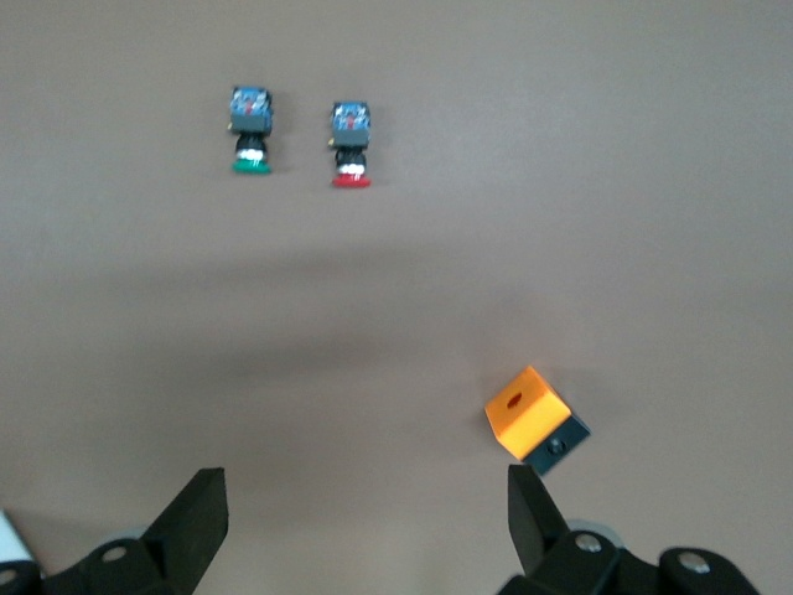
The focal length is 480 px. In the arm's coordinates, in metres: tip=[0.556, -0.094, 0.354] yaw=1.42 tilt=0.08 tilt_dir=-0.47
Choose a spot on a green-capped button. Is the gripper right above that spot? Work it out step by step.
Green-capped button: at (250, 130)
Going straight down, the gripper lands at: (394, 289)
Gap right in the image ≈ -0.138 m
Gap up in the image ≈ 0.162 m
Image right, in the arm's axes = (cos(yaw), sin(yaw)) = (cos(1.42), sin(1.42)) = (0.150, 0.989)
Image up, in the arm's axes = (-sin(yaw), cos(yaw)) = (-0.989, 0.150)
Move = gap right × image right + gap up × image up = -0.138 × (0.150, 0.989) + 0.162 × (-0.989, 0.150) = (-0.181, -0.112) m
New position = tip + move = (0.556, -0.094) + (-0.181, -0.112) = (0.375, -0.206) m
Length of the move = √((-0.181)² + (-0.112)²) = 0.213 m
Lined up (within 0.02 m)? 0.213 ≥ 0.02, so no
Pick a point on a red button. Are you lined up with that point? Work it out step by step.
Red button: at (352, 181)
Going straight down, the gripper lands at: (394, 289)
Gap right in the image ≈ -0.040 m
Gap up in the image ≈ 0.113 m
Image right, in the arm's axes = (cos(yaw), sin(yaw)) = (cos(1.42), sin(1.42)) = (0.150, 0.989)
Image up, in the arm's axes = (-sin(yaw), cos(yaw)) = (-0.989, 0.150)
Move = gap right × image right + gap up × image up = -0.040 × (0.150, 0.989) + 0.113 × (-0.989, 0.150) = (-0.118, -0.023) m
New position = tip + move = (0.556, -0.094) + (-0.118, -0.023) = (0.438, -0.117) m
Length of the move = √((-0.118)² + (-0.023)²) = 0.120 m
Lined up (within 0.02 m)? 0.120 ≥ 0.02, so no
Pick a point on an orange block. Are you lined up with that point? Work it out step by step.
Orange block: at (535, 420)
Going straight down, the gripper lands at: (394, 289)
Gap right in the image ≈ 0.140 m
Gap up in the image ≈ -0.120 m
Image right, in the arm's axes = (cos(yaw), sin(yaw)) = (cos(1.42), sin(1.42)) = (0.150, 0.989)
Image up, in the arm's axes = (-sin(yaw), cos(yaw)) = (-0.989, 0.150)
Move = gap right × image right + gap up × image up = 0.140 × (0.150, 0.989) + (-0.120) × (-0.989, 0.150) = (0.140, 0.120) m
New position = tip + move = (0.556, -0.094) + (0.140, 0.120) = (0.696, 0.026) m
Length of the move = √(0.140² + 0.120²) = 0.184 m
Lined up (within 0.02 m)? 0.184 ≥ 0.02, so no
